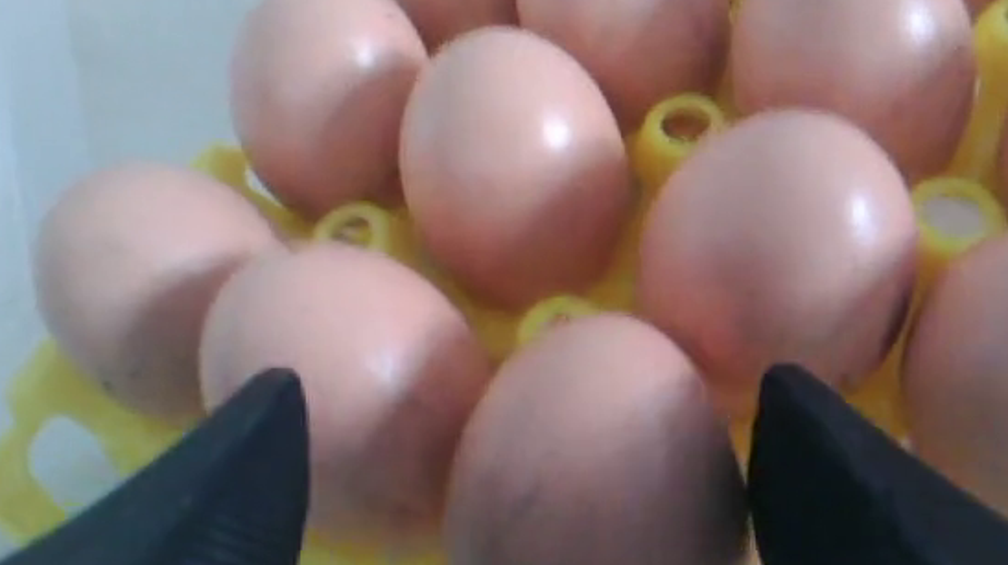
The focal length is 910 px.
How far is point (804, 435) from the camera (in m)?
0.100
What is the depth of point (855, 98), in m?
0.147
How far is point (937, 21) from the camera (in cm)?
14.5
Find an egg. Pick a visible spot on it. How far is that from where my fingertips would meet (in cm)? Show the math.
Where the fingertips would meet: at (529, 427), depth ≈ 12.0 cm
Egg: at (592, 521), depth ≈ 10.6 cm
Forward = object depth - fingertip depth = 10.6 - 12.0 = -1.4 cm
Right of the fingertips ≈ 0.7 cm
Down from the fingertips ≈ 0.7 cm
Total distance = sqrt(forward^2 + right^2 + down^2) = sqrt((-1.4)^2 + 0.7^2 + 0.7^2) = 1.7 cm
